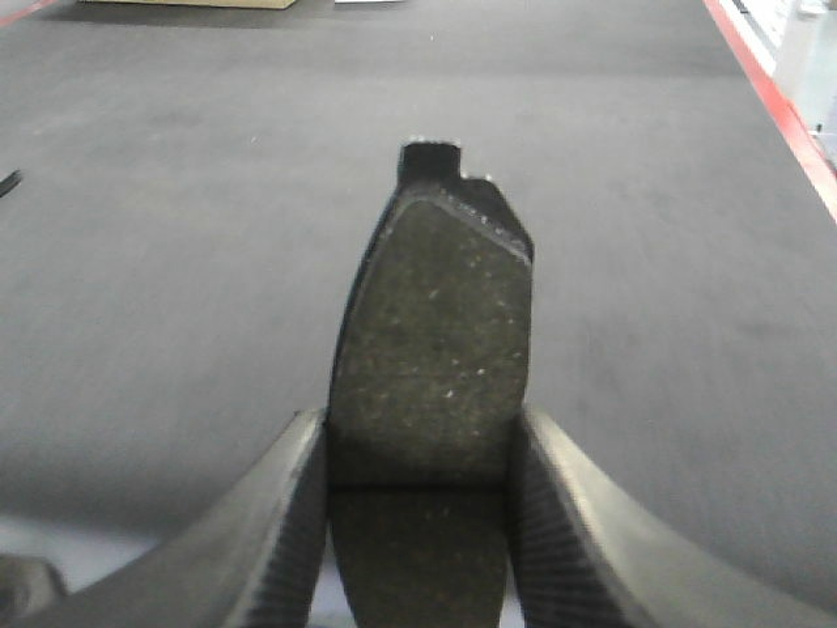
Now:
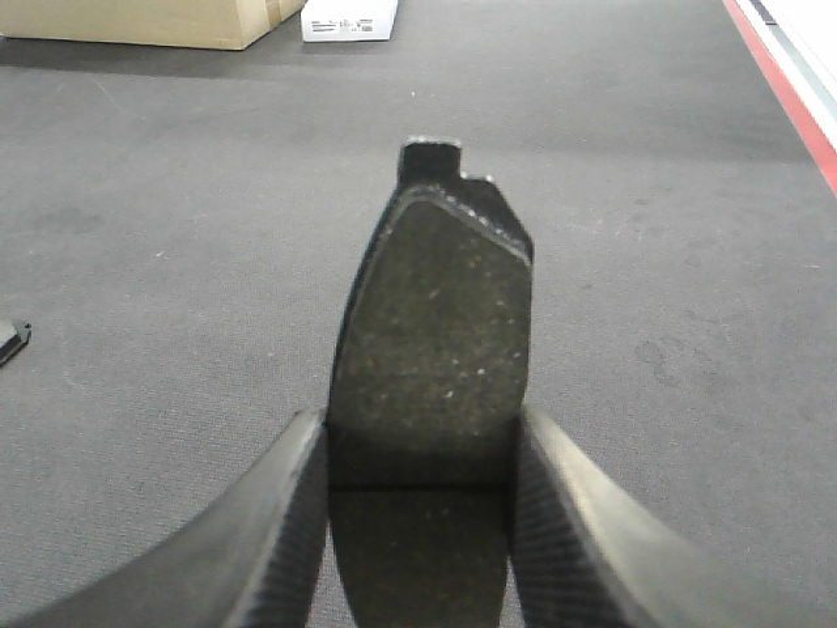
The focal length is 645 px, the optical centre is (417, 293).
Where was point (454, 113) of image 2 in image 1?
[466, 50]
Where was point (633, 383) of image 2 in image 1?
[602, 201]
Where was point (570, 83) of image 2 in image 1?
[560, 29]
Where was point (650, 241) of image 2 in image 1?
[619, 125]
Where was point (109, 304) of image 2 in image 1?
[221, 166]
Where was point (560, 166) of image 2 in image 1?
[552, 83]
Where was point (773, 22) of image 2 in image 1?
out of view
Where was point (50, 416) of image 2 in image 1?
[198, 224]
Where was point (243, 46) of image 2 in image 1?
[285, 6]
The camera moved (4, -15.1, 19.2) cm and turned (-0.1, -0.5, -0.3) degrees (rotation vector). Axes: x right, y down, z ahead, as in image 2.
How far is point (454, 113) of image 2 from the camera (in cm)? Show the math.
In image 1: (466, 50)
Lens distortion: small
Corrected for the turn = (466, 50) rotated by (0.1, 0.5, 0.3) degrees = (473, 49)
Shift in y = 49 - 113 = -64 px
Pixels from centre = 49 - 293 = -244 px
Depth = (focal length × move down - pixels from centre × move ahead) / shift = (645 × (-15.1) - (-244) × 19.2) / (-64) = (-9739.5 - (-4684.8)) / (-64) = -5054.7 / (-64) = 79.0 cm
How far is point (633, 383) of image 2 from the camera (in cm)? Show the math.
In image 1: (602, 201)
Lens distortion: small
Corrected for the turn = (602, 201) rotated by (0.1, 0.5, 0.3) degrees = (609, 201)
Shift in y = 201 - 383 = -182 px
Pixels from centre = 201 - 293 = -92 px
Depth = (focal length × move down - pixels from centre × move ahead) / shift = (645 × (-15.1) - (-92) × 19.2) / (-182) = (-9739.5 - (-1766.4)) / (-182) = -7973.1 / (-182) = 43.8 cm
